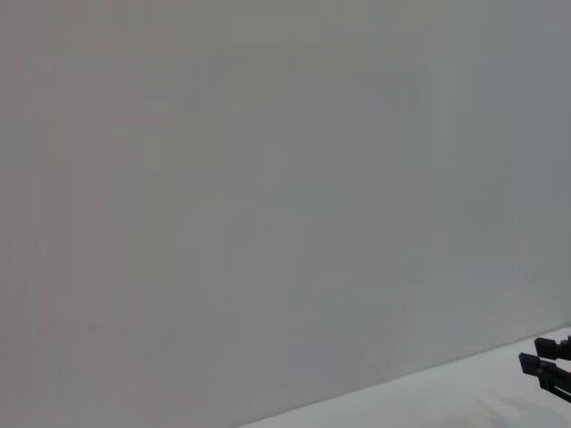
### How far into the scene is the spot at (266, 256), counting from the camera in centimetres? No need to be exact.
47

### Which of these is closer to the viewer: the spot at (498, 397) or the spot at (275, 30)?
spot at (275, 30)

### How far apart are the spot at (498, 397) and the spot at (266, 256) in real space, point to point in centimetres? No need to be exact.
32

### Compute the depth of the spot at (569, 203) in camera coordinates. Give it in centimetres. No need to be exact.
69

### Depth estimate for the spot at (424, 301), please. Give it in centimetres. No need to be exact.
59

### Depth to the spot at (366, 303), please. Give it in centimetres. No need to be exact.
55

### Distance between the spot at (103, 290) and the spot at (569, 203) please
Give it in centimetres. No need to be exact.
58

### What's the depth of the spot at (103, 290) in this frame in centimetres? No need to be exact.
40

